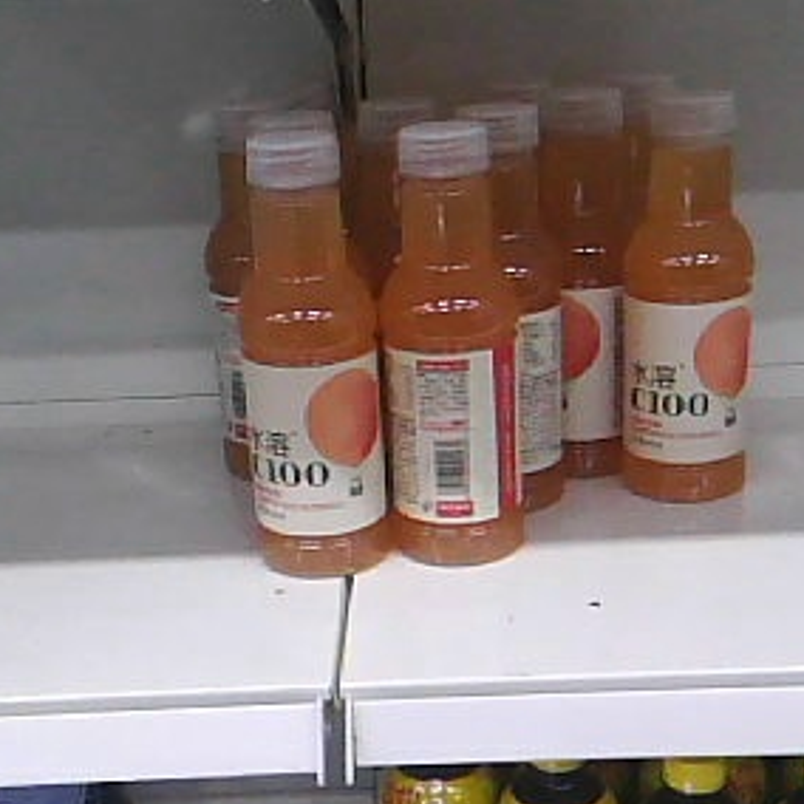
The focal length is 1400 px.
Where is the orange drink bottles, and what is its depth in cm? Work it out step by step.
Position in the image: (454, 349)
Endpoints: (440, 122), (458, 564)
Size in pixels = √((458 − 440)² + (564 − 122)²) = 442 px
Real size ≈ 19.7 cm
Depth = focal length × real size / size in pixels = 1400 × 19.7 / 442 = 62.4 cm
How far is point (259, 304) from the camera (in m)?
0.615
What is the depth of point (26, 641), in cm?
61.4
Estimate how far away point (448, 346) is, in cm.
61.4
